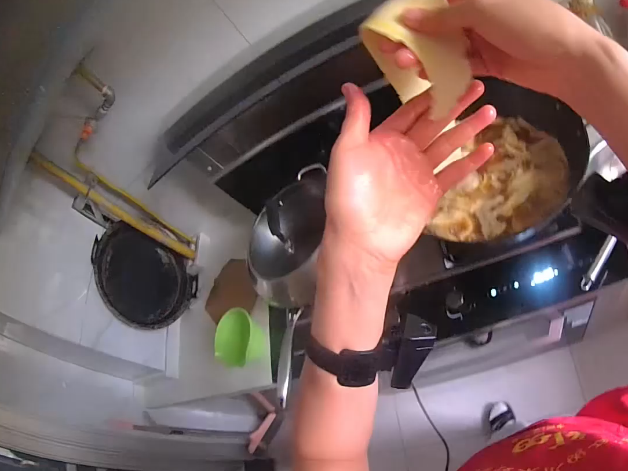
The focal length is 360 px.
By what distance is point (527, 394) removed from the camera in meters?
1.112

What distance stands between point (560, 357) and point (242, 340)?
1.128m

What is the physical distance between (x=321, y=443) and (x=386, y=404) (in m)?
1.248

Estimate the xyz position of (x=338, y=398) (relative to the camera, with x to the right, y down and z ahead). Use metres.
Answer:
(0.014, 0.136, 0.280)

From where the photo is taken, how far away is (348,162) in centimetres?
24.6

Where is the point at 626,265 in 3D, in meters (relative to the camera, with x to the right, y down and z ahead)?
(0.614, 0.047, 0.511)

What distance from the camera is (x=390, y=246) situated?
9.76 inches

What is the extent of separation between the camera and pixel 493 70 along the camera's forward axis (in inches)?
8.60

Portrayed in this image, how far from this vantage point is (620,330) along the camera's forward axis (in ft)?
2.963

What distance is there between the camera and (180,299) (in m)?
1.207

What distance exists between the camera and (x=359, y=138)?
0.252 m

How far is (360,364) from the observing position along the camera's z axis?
0.272 metres

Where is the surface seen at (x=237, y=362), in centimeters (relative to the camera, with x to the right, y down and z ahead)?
(-20.9, 30.6, 85.7)

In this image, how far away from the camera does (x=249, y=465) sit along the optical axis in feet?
5.789

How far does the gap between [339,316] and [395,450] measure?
1.305 meters

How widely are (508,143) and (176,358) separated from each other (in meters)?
1.172
